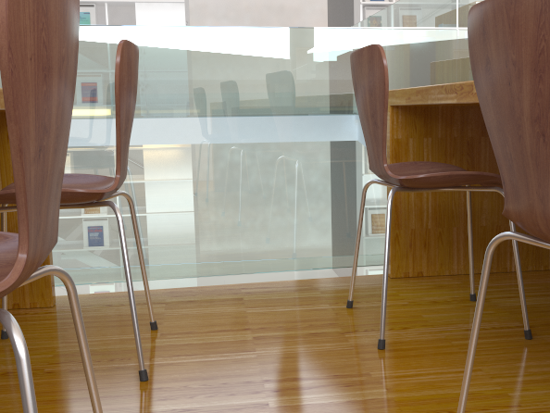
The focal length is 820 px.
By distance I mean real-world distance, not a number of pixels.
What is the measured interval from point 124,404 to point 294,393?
12.8 inches

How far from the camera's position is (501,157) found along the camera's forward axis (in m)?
1.14

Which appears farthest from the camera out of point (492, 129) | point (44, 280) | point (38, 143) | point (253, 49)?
point (253, 49)

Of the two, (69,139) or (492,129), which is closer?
(492,129)

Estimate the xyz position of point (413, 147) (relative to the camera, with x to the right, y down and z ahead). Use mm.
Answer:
(443, -188, 2608)

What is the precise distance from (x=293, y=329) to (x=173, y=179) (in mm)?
715

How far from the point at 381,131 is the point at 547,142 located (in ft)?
3.09

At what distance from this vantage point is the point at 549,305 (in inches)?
87.5

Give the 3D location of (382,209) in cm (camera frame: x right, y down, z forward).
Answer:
(35, 1, 268)

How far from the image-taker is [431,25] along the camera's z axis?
4.79 meters

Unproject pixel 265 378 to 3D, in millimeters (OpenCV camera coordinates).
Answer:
(-20, 356, 1697)

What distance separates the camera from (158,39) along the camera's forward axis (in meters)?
2.50

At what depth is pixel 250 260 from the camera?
2624mm

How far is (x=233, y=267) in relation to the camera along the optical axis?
8.59 ft

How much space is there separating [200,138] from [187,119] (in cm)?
7

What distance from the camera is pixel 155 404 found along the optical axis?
1.57 meters

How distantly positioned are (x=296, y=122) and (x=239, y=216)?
0.35 m

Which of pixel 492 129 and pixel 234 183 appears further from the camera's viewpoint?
pixel 234 183

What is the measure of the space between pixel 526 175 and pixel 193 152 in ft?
5.30

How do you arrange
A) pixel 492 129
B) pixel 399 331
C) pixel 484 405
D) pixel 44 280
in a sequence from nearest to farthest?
pixel 492 129, pixel 484 405, pixel 399 331, pixel 44 280

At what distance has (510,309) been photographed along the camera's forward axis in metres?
2.19

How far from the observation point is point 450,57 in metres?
2.66

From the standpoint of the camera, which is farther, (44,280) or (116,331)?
(44,280)
